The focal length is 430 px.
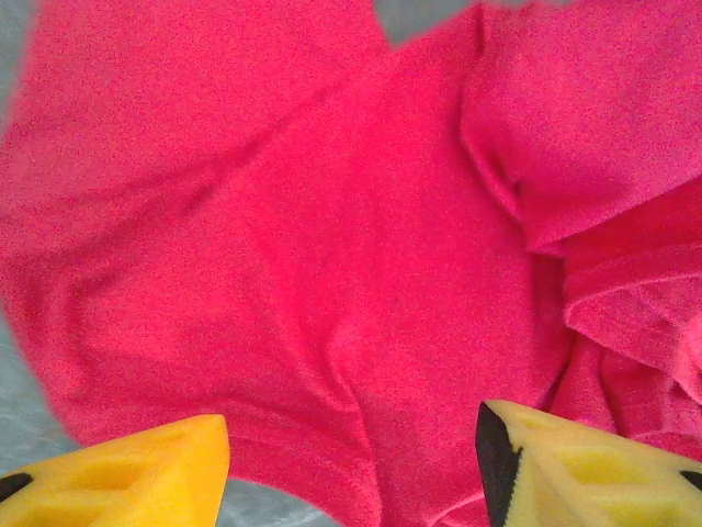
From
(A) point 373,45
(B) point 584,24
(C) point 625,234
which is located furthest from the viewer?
(A) point 373,45

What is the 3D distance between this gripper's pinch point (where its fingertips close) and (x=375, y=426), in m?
0.130

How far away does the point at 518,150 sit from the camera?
212 mm

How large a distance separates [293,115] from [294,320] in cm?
10.3

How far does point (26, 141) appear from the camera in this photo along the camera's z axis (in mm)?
190

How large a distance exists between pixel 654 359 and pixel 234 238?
8.76 inches

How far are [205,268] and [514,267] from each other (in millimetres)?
167

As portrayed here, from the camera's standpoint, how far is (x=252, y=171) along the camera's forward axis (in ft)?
0.692

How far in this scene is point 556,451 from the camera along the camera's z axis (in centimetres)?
6.9

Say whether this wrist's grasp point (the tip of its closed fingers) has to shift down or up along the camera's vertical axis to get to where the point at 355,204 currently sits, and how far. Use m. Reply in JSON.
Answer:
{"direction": "up", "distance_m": 0.066}

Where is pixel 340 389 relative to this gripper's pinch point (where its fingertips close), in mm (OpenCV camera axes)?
(-4, 26, 117)

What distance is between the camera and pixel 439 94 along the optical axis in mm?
241

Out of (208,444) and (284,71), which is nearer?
(208,444)

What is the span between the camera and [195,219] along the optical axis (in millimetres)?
201

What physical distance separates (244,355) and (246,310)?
0.068 ft

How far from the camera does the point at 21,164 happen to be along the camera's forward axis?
18.9 centimetres

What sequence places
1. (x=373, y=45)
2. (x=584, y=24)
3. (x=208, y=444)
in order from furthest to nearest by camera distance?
(x=373, y=45) → (x=584, y=24) → (x=208, y=444)

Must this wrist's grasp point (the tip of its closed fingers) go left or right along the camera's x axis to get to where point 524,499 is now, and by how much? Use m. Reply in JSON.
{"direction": "right", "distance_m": 0.028}

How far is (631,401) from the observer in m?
0.228

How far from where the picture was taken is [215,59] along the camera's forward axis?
211 millimetres

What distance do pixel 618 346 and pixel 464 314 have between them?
81mm

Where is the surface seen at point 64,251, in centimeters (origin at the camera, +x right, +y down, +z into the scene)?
(-12.3, -0.5, 18.7)

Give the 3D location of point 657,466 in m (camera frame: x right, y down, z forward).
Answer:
(0.046, 0.030, 0.063)

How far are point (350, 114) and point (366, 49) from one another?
3.9 centimetres

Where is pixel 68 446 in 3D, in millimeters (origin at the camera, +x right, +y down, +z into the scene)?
(-119, 78, 184)

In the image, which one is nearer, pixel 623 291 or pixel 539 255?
pixel 623 291

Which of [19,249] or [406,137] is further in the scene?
[406,137]
